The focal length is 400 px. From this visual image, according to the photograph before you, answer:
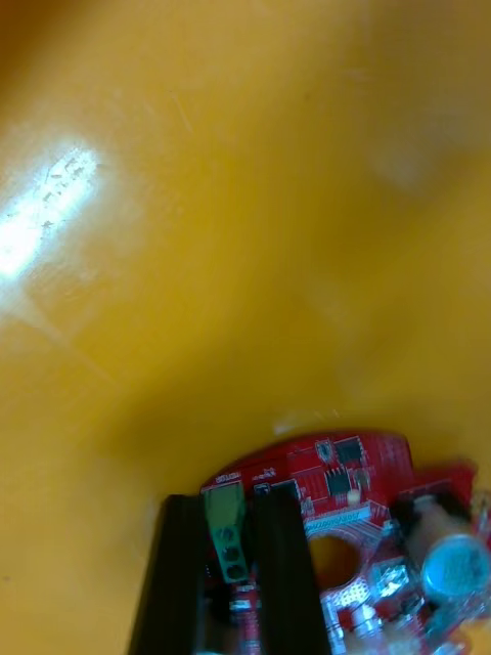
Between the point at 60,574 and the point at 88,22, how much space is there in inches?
5.13

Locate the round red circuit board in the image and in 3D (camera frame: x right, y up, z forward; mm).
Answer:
(339, 480), at (26, -41, 101)

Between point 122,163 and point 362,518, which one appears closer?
point 122,163

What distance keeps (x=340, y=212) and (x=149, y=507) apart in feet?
0.283

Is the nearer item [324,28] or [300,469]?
[324,28]

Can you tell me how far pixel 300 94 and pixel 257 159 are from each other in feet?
0.046

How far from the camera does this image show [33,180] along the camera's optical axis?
0.076m

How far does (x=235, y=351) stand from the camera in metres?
0.091

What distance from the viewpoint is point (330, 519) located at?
10.1cm

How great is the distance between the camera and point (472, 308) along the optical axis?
0.093m

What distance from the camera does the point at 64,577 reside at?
0.110 m

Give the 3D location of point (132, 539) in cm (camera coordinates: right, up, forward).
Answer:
(-2.8, -6.0, 10.7)

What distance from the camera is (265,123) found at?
0.076 meters

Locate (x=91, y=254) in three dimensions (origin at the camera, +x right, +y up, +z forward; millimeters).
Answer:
(-29, 13, 81)

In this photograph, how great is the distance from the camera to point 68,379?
90mm

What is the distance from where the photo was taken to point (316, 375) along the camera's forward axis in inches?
3.76

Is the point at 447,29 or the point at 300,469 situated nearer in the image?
the point at 447,29
